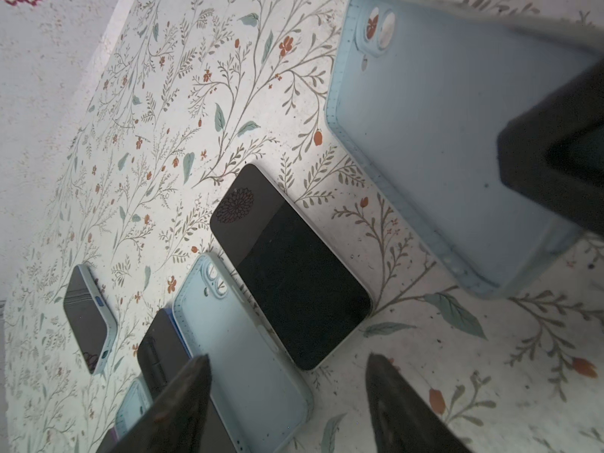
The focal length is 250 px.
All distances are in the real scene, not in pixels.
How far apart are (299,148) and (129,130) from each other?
0.993 feet

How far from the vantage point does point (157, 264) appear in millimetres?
280

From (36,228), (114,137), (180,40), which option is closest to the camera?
(180,40)

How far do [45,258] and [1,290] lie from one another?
0.305 m

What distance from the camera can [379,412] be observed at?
87 mm

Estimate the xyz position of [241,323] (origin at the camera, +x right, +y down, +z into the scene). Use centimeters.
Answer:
(-5.1, 7.5, 20.8)

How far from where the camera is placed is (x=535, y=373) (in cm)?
12.1

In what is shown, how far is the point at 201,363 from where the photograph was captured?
0.277ft

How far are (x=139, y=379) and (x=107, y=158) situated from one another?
315mm

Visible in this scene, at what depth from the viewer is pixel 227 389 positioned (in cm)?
20.6

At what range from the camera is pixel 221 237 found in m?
0.225

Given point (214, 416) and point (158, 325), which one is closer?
point (214, 416)

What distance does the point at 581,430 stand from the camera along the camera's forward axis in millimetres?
112

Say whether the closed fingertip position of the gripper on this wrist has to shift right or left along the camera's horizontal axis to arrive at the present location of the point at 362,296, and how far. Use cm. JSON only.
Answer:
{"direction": "right", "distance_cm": 4.3}

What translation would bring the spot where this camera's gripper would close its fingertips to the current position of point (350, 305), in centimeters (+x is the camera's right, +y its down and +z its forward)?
(3.6, -0.4, 6.6)

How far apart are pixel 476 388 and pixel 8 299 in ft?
3.040

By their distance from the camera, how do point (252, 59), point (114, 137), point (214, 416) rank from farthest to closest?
point (114, 137)
point (252, 59)
point (214, 416)

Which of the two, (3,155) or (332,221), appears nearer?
(332,221)

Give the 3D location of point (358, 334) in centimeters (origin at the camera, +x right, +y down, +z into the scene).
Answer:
(3.4, 6.4, 16.2)

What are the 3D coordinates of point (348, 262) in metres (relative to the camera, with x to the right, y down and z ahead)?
(0.030, 0.022, 0.170)

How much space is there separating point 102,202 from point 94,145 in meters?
0.120

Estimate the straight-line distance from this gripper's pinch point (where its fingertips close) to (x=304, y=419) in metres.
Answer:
0.100

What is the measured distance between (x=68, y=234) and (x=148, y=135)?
0.267 meters

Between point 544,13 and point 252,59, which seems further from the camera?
point 252,59

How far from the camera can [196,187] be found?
26.1cm

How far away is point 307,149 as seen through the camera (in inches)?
7.77

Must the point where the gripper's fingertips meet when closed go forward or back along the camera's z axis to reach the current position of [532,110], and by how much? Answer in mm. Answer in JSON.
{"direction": "back", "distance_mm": 31}
